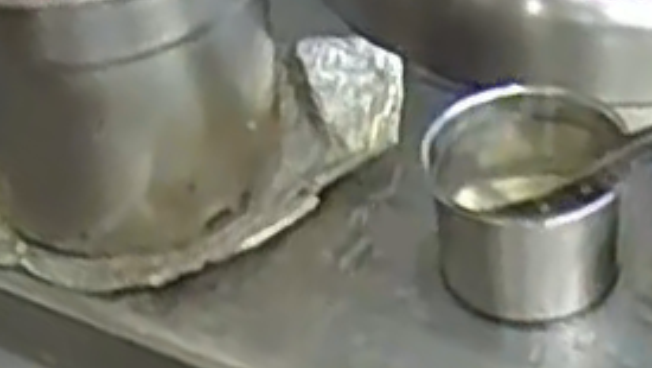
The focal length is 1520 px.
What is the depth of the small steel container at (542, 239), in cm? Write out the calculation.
Edge pixels: (522, 85), (522, 325)
True size ≈ 14.2 cm
Apparent size = 325 − 85 = 240 px
Depth = focal length × true size / apparent size = 1520 × 14.2 / 240 = 89.9 cm
